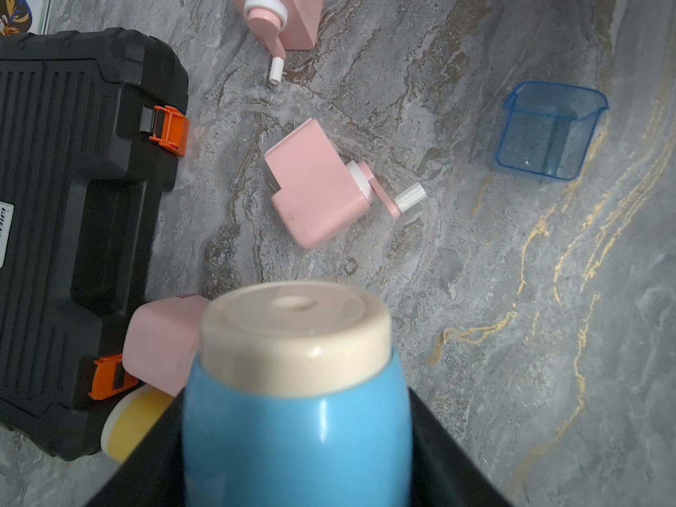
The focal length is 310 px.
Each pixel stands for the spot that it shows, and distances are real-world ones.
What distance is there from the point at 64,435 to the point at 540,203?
0.42 meters

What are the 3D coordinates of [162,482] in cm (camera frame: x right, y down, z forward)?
(-4.0, 4.8, 6.9)

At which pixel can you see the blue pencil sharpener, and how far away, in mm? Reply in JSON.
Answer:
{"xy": [296, 425], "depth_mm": 61}

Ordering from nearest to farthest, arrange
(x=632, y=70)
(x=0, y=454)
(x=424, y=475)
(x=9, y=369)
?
1. (x=424, y=475)
2. (x=632, y=70)
3. (x=9, y=369)
4. (x=0, y=454)

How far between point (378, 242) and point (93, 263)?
26.9 centimetres

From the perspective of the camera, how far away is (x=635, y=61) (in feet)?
0.79

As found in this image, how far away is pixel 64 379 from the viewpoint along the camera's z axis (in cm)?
24.8

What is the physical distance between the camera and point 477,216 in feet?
0.85

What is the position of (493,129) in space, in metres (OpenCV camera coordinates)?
(0.121, -0.093, 0.256)

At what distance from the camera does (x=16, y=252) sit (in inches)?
10.31

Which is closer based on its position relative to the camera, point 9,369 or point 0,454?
point 9,369

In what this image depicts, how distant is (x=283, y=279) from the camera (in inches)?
11.46

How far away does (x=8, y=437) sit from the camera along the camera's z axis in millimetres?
366

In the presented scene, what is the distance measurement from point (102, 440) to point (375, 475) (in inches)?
10.55

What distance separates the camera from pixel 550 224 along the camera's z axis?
0.826 ft

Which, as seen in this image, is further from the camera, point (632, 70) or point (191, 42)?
point (191, 42)

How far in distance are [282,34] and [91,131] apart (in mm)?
185

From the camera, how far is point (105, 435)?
0.23 metres
